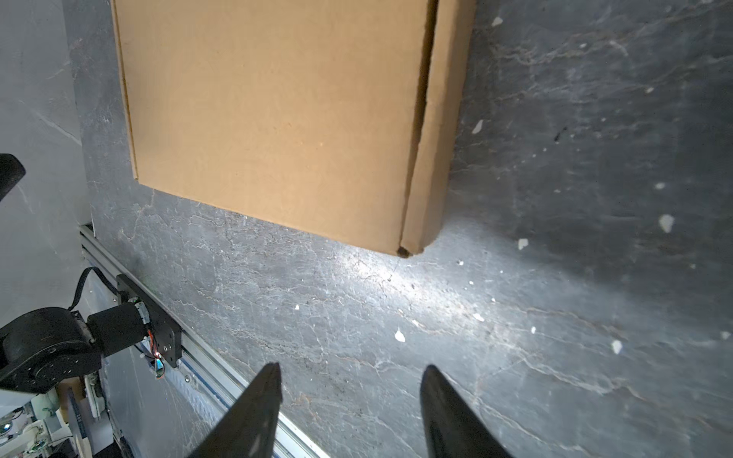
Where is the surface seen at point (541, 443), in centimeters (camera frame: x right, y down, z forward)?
(10.8, 11.3, 14.5)

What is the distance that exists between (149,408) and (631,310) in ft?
2.34

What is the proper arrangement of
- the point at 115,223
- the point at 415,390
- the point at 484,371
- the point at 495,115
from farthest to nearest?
the point at 115,223 → the point at 415,390 → the point at 484,371 → the point at 495,115

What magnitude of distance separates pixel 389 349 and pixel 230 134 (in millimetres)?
176

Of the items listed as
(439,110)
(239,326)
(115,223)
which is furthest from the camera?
(115,223)

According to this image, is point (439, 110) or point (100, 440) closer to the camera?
point (439, 110)

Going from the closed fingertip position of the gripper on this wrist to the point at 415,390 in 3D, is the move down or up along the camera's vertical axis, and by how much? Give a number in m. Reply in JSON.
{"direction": "down", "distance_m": 0.057}

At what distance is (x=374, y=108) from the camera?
11.3 centimetres

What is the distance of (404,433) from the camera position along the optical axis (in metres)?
0.19

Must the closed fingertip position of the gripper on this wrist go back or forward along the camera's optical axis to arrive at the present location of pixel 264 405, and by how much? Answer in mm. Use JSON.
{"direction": "back", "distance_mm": 17}

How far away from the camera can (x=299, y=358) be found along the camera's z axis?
24.3 centimetres

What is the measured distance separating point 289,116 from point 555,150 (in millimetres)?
132

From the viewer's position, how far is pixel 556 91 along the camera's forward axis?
0.12 m

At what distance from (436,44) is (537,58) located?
0.188ft

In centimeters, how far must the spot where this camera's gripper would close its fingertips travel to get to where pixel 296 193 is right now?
9.0

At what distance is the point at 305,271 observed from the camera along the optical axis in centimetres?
22.1

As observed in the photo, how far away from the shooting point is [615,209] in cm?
11.4

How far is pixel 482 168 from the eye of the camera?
13.8 cm

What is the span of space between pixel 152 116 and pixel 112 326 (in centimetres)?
32.5

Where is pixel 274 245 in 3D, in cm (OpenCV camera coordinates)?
(-6.9, 1.5, 23.5)

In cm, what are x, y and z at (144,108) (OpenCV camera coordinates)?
(-17.3, -9.5, 21.7)

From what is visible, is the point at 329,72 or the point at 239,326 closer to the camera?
the point at 329,72

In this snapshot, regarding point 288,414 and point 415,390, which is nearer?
point 415,390

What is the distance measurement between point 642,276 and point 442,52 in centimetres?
12.5

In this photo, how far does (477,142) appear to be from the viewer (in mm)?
137

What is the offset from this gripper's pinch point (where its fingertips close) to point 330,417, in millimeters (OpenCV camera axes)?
(-16, 111, 140)

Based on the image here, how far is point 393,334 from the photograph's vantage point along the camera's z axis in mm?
184
